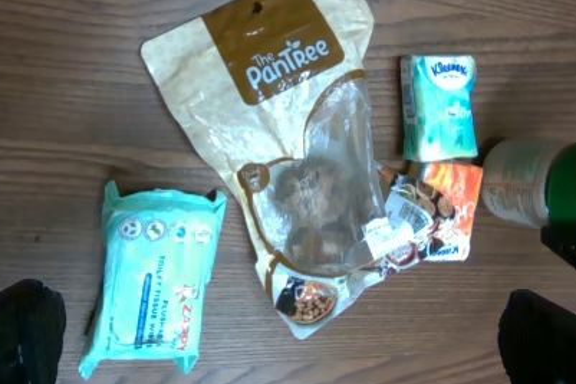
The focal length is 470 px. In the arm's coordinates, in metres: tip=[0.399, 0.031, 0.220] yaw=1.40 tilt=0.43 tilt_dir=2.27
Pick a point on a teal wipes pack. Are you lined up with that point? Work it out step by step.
Teal wipes pack: at (163, 223)
Spot straight below the gripper: (179, 150)
Offset right in the picture ≈ -0.012 m
Offset up in the picture ≈ -0.044 m
Picture right, in the arm's axes = (cos(yaw), sin(yaw)) = (cos(1.40), sin(1.40)) = (0.170, 0.985)
Picture up, in the arm's axes = (-sin(yaw), cos(yaw)) = (-0.985, 0.170)
Move = offset right * picture right + offset up * picture up = -0.012 * (0.170, 0.985) + (-0.044) * (-0.985, 0.170) = (0.041, -0.019) m
Goal = tip + move = (0.399, 0.031) + (0.041, -0.019) = (0.440, 0.012) m
Length of the move = sqrt(0.041^2 + (-0.019)^2) = 0.045 m
Lined up (within 0.02 m)? 0.045 >= 0.02, so no
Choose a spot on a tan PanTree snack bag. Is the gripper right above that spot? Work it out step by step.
Tan PanTree snack bag: at (254, 68)
Spot straight below the gripper: (179, 150)
Offset right in the picture ≈ 0.044 m
Offset up in the picture ≈ 0.053 m
Picture right, in the arm's axes = (cos(yaw), sin(yaw)) = (cos(1.40), sin(1.40)) = (0.170, 0.985)
Picture up, in the arm's axes = (-sin(yaw), cos(yaw)) = (-0.985, 0.170)
Move = offset right * picture right + offset up * picture up = 0.044 * (0.170, 0.985) + 0.053 * (-0.985, 0.170) = (-0.045, 0.052) m
Goal = tip + move = (0.399, 0.031) + (-0.045, 0.052) = (0.354, 0.083) m
Length of the move = sqrt((-0.045)^2 + 0.052^2) = 0.069 m
Lined up (within 0.02 m)? 0.069 >= 0.02, so no
